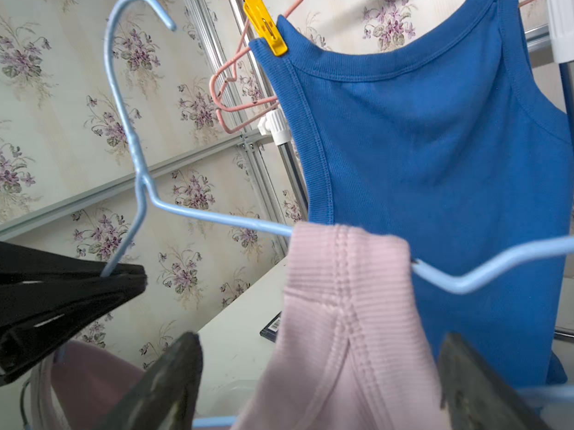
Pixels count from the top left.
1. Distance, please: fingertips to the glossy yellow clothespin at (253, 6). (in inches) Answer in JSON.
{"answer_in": 9.9}
